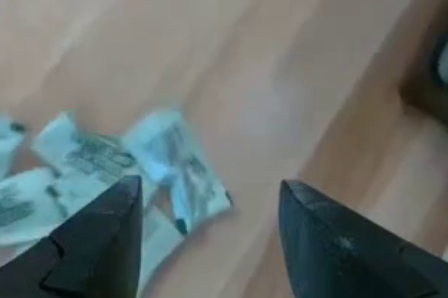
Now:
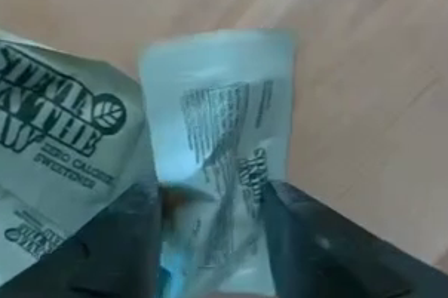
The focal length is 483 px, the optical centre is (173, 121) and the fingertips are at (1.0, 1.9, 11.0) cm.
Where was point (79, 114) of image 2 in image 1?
[113, 159]
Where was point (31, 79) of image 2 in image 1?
[94, 145]
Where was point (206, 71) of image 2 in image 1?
[151, 133]
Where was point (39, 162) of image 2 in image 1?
[98, 180]
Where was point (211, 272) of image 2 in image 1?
[197, 210]
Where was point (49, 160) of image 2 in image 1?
[102, 179]
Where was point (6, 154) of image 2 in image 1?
[84, 176]
